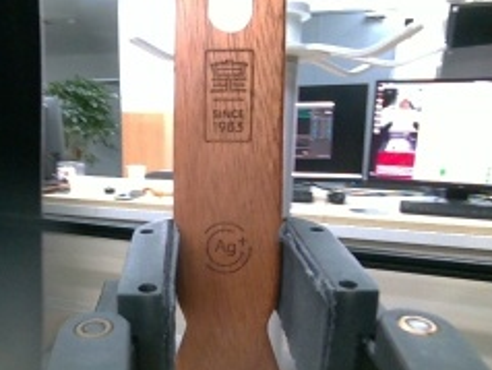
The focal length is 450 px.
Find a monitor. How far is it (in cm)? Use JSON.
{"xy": [476, 135], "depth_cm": 149.1}
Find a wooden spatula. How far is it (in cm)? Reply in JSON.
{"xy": [234, 158], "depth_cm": 9.8}
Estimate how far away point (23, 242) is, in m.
1.390
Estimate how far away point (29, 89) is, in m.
1.304
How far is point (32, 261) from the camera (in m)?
1.396
